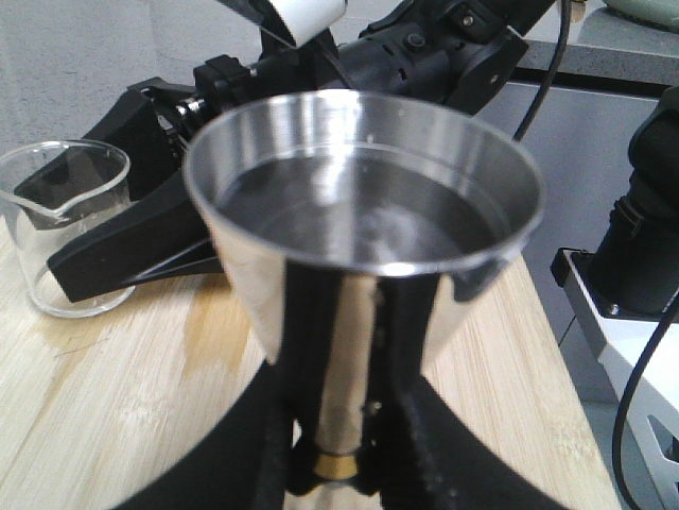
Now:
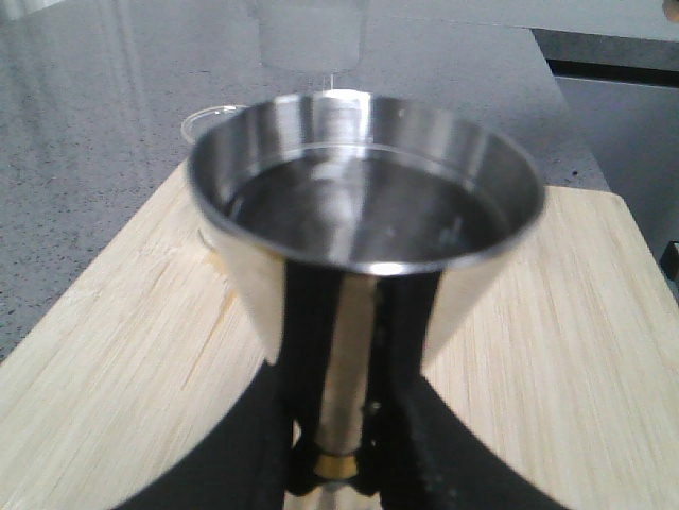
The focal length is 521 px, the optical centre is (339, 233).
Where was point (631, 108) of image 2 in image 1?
[527, 108]
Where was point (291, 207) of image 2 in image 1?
moved
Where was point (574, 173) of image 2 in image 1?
hidden
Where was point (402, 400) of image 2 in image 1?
on the gripper
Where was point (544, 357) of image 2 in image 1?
hidden
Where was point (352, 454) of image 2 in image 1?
moved
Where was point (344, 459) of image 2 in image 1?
moved
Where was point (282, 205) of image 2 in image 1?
moved
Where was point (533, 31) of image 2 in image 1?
hidden
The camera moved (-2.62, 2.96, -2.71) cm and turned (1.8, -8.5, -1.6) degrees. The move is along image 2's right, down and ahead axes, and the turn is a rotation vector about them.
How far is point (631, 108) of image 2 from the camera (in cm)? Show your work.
Match in image 1: (527, 108)
Lens distortion: small
Corrected for the turn = (527, 108) rotated by (-1.8, 8.5, 1.6) degrees = (622, 124)
Parallax in y = 124 − 108 = 16 px
Pixels from centre = 124 − 233 = -109 px
Depth = (focal length × move down − pixels from centre × move ahead) ÷ parallax = (521 × 2.96 − (-109) × (-2.71)) ÷ 16 = (1542.16 − 295.39) ÷ 16 = 1246.77 ÷ 16 = 77.9 cm
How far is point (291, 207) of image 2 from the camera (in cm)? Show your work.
Match in image 1: it moved, so can't triangulate
Estimated depth ≈ 9.4 cm
